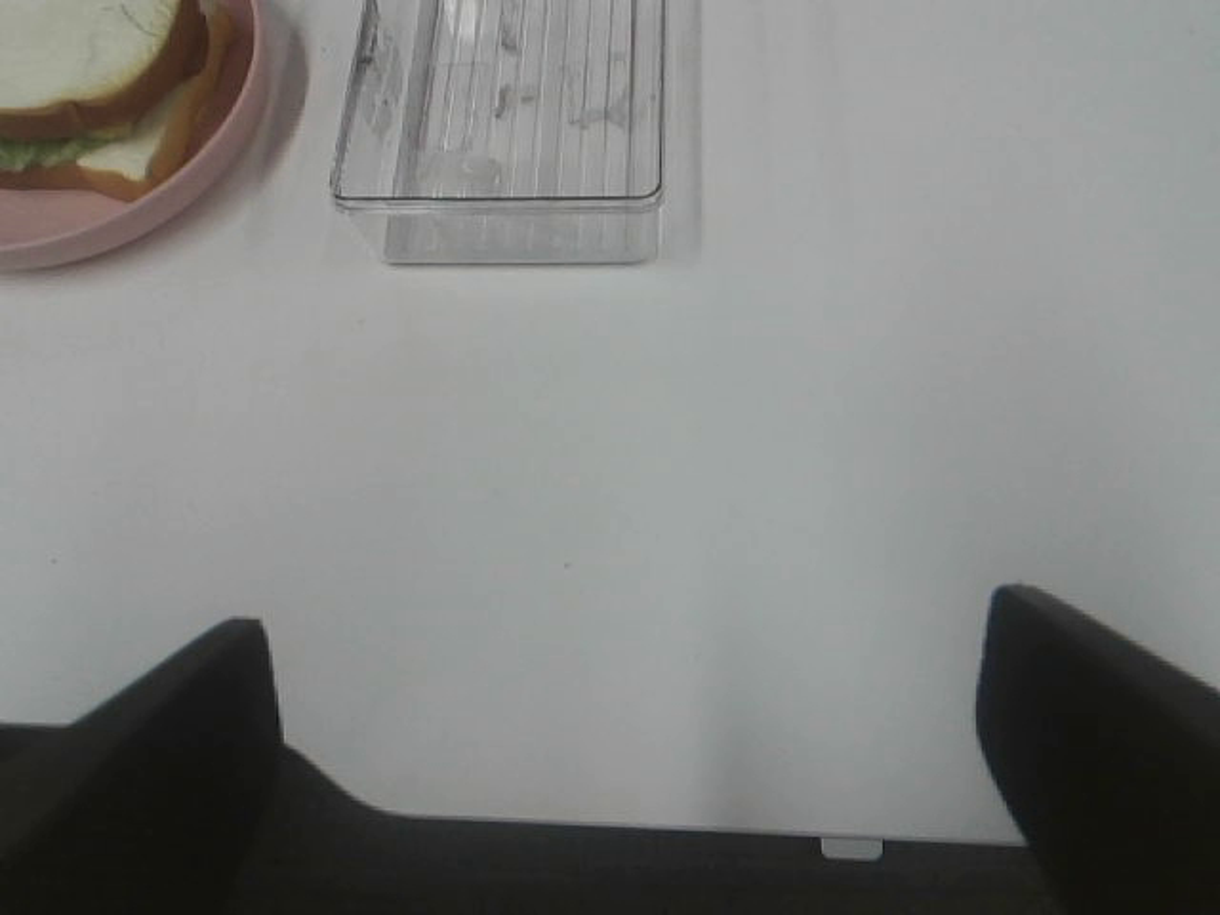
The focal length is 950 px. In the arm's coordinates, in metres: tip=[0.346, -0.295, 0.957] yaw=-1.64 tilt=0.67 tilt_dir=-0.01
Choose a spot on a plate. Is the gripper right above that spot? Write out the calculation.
Plate: at (134, 220)
Where the gripper would land: (628, 705)
Offset right in the picture: about -0.208 m
Offset up in the picture: about 0.201 m
Picture right, in the arm's axes = (cos(yaw), sin(yaw)) = (cos(-1.64), sin(-1.64)) = (-0.069, -0.998)
Picture up, in the arm's axes = (-sin(yaw), cos(yaw)) = (0.998, -0.069)
Move = offset right * picture right + offset up * picture up = -0.208 * (-0.069, -0.998) + 0.201 * (0.998, -0.069) = (0.215, 0.194) m
Goal = tip + move = (0.346, -0.295) + (0.215, 0.194) = (0.561, -0.101) m
Length of the move = sqrt(0.215^2 + 0.194^2) = 0.290 m
Lined up (within 0.02 m)? 0.290 >= 0.02, so no
